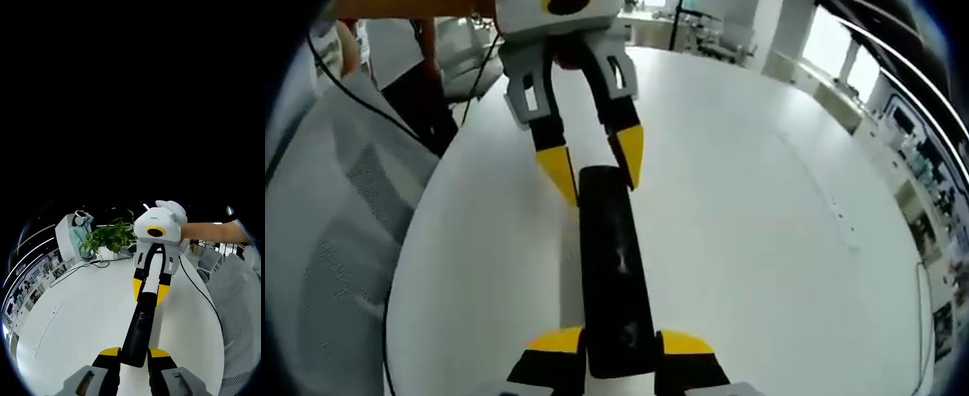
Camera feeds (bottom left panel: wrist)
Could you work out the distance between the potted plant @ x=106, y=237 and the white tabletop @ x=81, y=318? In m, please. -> 0.473 metres or so.
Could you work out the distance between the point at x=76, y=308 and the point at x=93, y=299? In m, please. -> 0.075 metres or so.
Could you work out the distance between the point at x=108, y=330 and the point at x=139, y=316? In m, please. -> 0.094 metres or so.
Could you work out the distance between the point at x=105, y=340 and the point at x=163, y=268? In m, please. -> 0.188 metres or so.
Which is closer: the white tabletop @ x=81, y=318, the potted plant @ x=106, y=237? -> The white tabletop is nearer the lens.
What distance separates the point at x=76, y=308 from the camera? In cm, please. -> 24.4 centimetres from the camera.
